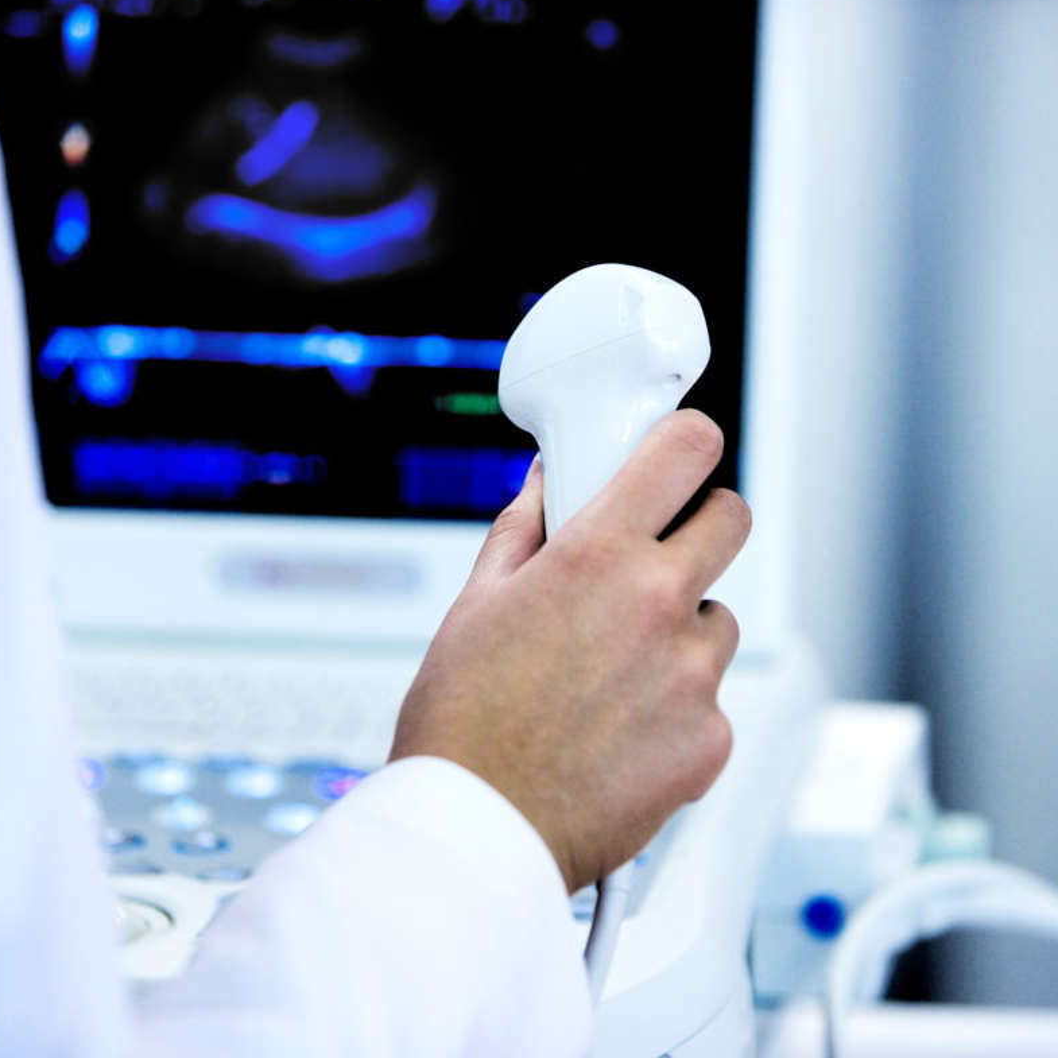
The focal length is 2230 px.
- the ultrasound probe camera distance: 26.2 inches
